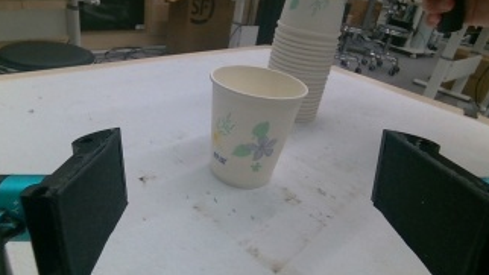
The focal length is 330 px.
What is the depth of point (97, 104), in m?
0.358
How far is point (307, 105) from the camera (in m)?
0.383
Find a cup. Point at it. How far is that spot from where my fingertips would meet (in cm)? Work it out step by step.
Where the fingertips would meet: at (248, 166), depth ~ 11.4 cm
Cup: at (252, 120), depth ~ 22.7 cm
Forward = object depth - fingertip depth = 22.7 - 11.4 = 11.3 cm
Right of the fingertips ~ 1.3 cm
Down from the fingertips ~ -2.4 cm
Straight-line distance = sqrt(forward**2 + right**2 + down**2) = sqrt(11.3**2 + 1.3**2 + (-2.4)**2) = 11.6 cm
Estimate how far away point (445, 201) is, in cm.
7.7
